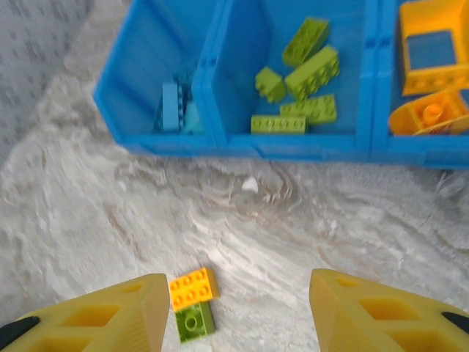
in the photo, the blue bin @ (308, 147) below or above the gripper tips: above
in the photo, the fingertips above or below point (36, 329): above
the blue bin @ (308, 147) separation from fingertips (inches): 8.0
